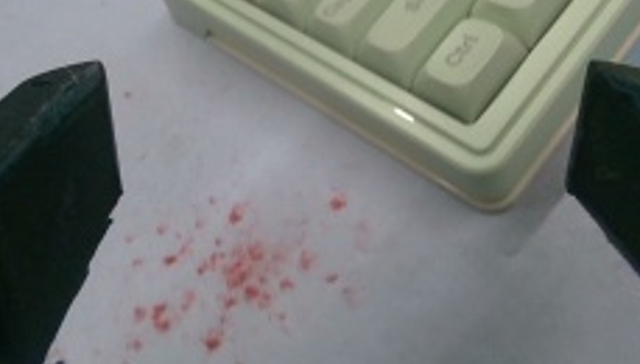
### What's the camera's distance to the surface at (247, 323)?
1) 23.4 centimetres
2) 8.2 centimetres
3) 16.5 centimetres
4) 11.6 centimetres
3)

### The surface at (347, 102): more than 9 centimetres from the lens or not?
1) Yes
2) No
1)

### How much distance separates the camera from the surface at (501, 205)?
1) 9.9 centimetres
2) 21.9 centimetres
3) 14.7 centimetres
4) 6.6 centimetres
3)

